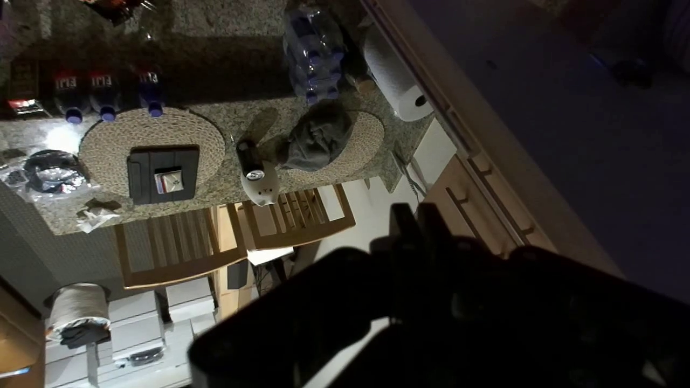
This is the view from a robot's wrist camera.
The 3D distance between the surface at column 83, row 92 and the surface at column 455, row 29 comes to 35.6 in.
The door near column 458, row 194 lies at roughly 30.5 in from the camera.
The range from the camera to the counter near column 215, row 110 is 41.1 in.
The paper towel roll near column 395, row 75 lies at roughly 42.7 in from the camera.
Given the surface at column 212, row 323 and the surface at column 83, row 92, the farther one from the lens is the surface at column 212, row 323.
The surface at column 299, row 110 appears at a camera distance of 45.8 in.
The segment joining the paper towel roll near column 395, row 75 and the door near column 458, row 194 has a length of 18.0 in.
